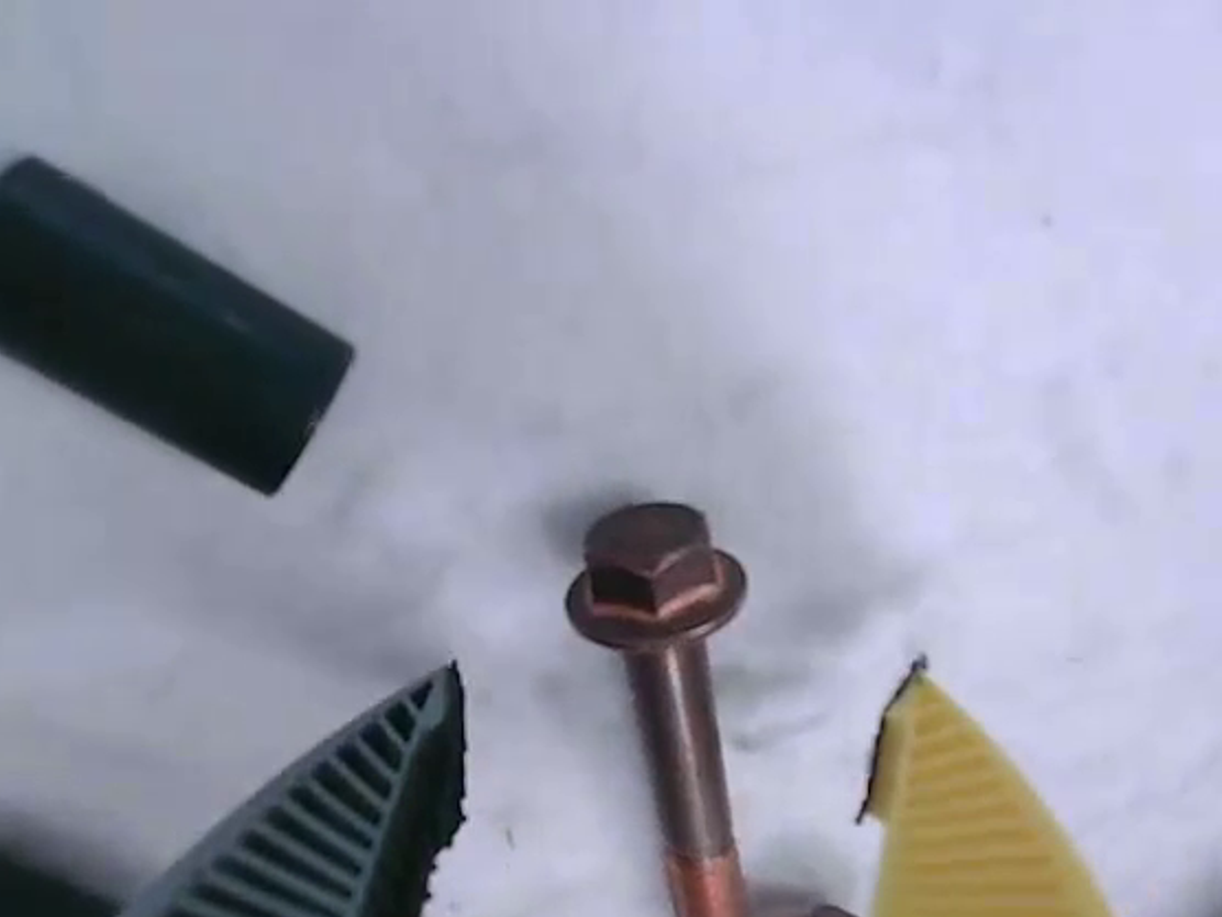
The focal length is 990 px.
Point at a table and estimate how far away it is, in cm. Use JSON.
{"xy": [968, 264], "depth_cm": 12.2}
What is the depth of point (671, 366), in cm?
12.3
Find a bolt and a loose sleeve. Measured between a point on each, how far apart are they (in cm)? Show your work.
Bolt: at (660, 597), depth ≈ 11.8 cm
Loose sleeve: at (143, 324), depth ≈ 10.5 cm
Gap across the image ≈ 6.4 cm
Depth gap = 11.8 - 10.5 = 1.3 cm
Distance = sqrt(gap across the image^2 + depth gap^2) = sqrt(6.4^2 + 1.3^2) = 6.5 cm
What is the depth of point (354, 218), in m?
0.114
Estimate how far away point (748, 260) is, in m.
0.120
